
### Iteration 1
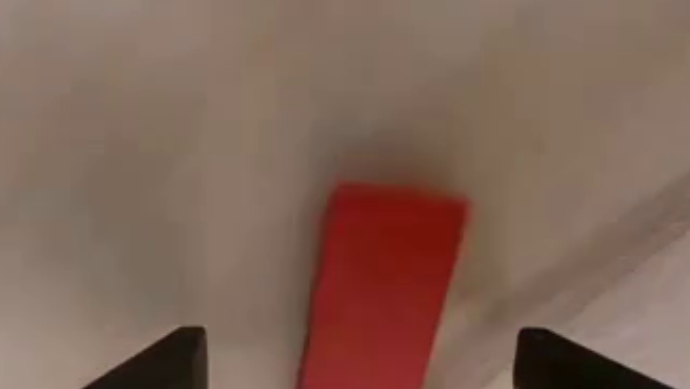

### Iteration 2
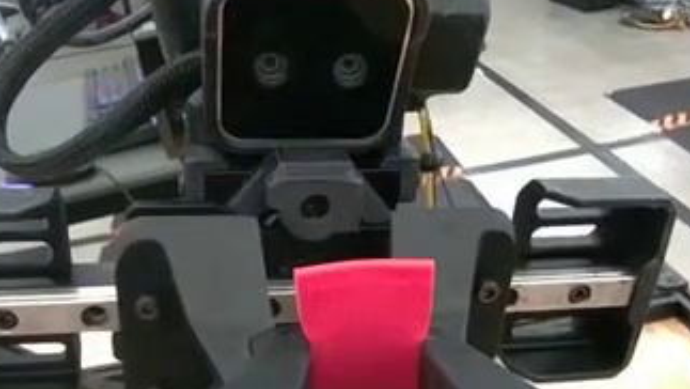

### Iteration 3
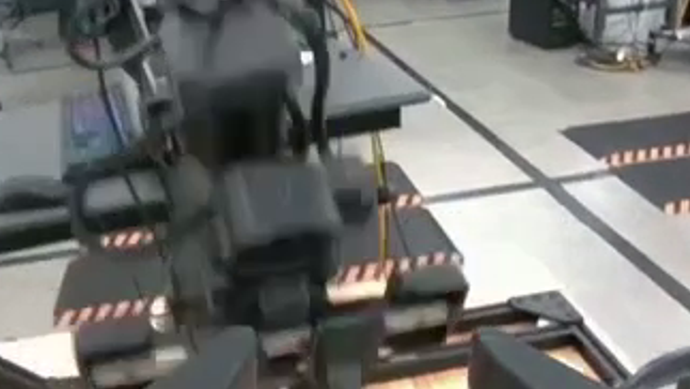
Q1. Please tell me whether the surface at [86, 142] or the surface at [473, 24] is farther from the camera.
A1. surface at [473, 24]

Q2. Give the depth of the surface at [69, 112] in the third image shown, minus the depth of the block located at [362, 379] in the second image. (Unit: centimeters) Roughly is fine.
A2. 122

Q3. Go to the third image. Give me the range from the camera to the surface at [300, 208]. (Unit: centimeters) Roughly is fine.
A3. 29

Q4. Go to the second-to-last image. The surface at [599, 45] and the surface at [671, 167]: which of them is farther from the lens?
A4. surface at [599, 45]

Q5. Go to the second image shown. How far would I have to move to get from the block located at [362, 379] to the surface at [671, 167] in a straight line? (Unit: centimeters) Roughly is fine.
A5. 296

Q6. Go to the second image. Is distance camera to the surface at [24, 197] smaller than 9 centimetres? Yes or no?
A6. No.

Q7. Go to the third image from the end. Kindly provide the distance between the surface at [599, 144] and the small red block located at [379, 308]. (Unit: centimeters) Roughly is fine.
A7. 4

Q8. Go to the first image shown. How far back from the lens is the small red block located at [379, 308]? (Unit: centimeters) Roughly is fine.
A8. 11

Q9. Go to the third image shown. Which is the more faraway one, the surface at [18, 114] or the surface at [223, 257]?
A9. surface at [18, 114]

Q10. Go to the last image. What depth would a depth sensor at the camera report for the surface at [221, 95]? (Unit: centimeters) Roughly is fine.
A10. 31

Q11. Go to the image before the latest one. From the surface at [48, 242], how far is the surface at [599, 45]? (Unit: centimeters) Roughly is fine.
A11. 444

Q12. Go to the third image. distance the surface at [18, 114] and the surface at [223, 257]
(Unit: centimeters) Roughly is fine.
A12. 128

